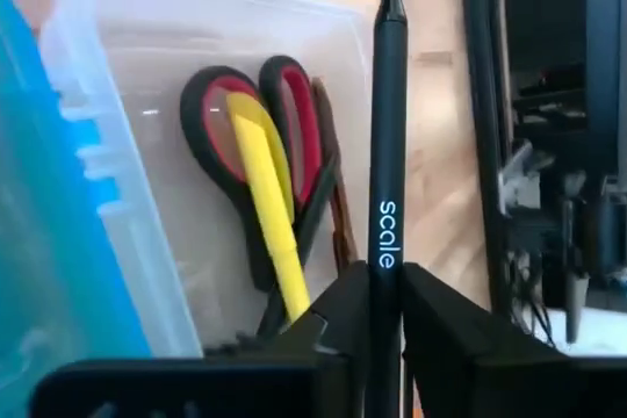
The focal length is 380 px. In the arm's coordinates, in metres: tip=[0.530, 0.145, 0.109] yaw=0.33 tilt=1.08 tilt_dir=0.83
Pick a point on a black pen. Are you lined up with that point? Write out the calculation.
Black pen: pixel (384, 185)
Spot straight below the gripper: (200, 270)
Offset right in the picture: about -0.010 m, after correcting for the viewing angle (in raw pixels, the point is right of the landing spot)
Offset up in the picture: about 0.026 m
Picture right, in the arm's axes = (cos(yaw), sin(yaw)) = (cos(0.33), sin(0.33)) = (0.946, 0.324)
Picture up, in the arm's axes = (-sin(yaw), cos(yaw)) = (-0.324, 0.946)
Move = offset right * picture right + offset up * picture up = -0.010 * (0.946, 0.324) + 0.026 * (-0.324, 0.946) = (-0.018, 0.021) m
New position = tip + move = (0.530, 0.145) + (-0.018, 0.021) = (0.512, 0.166) m
Length of the move = sqrt((-0.018)^2 + 0.021^2) = 0.028 m
Lined up (within 0.02 m)? 0.028 >= 0.02, so no
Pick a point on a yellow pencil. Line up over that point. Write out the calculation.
Yellow pencil: pixel (266, 199)
Spot straight below the gripper: (200, 270)
Offset right in the picture: about 0.009 m
Offset up in the picture: about 0.029 m
Picture right, in the arm's axes = (cos(yaw), sin(yaw)) = (cos(0.33), sin(0.33)) = (0.946, 0.324)
Picture up, in the arm's axes = (-sin(yaw), cos(yaw)) = (-0.324, 0.946)
Move = offset right * picture right + offset up * picture up = 0.009 * (0.946, 0.324) + 0.029 * (-0.324, 0.946) = (-0.001, 0.030) m
New position = tip + move = (0.530, 0.145) + (-0.001, 0.030) = (0.529, 0.175) m
Length of the move = sqrt((-0.001)^2 + 0.030^2) = 0.030 m
Already lined up (within 0.02 m)? 0.030 >= 0.02, so no
